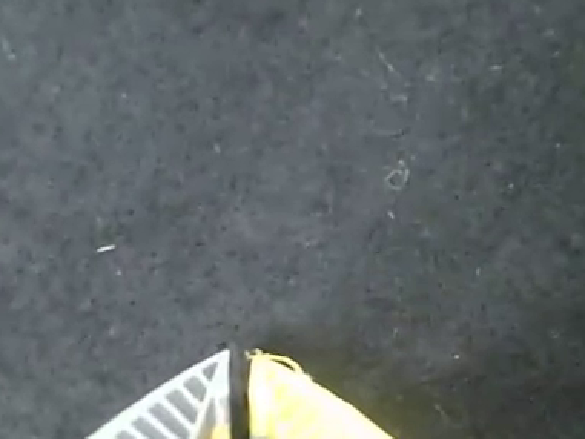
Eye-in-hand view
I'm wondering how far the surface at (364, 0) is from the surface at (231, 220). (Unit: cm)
5
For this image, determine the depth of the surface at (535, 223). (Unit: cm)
13
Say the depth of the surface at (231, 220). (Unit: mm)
128
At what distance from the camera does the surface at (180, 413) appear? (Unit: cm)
11
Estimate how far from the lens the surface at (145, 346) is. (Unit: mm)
128
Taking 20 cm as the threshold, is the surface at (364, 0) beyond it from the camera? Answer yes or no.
No.
